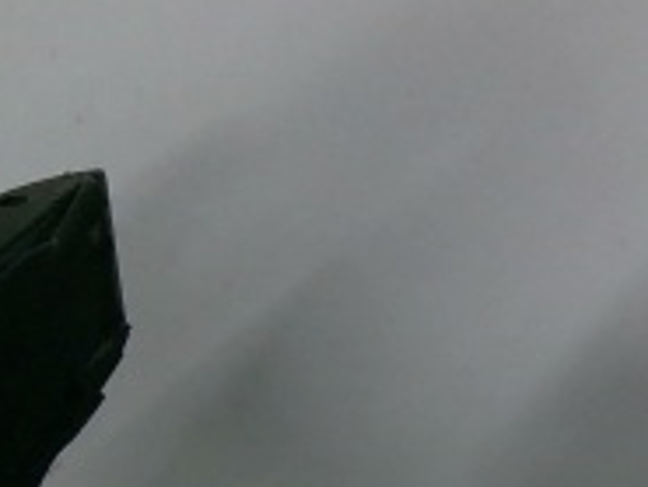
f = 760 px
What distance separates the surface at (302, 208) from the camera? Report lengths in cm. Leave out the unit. 13.1
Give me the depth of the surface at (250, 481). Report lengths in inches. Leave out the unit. 4.8
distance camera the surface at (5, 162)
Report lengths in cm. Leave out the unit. 13.8
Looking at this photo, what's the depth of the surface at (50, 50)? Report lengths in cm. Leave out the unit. 14.3
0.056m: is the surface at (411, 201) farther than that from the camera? Yep.
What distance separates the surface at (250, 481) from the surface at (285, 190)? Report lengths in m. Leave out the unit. 0.047
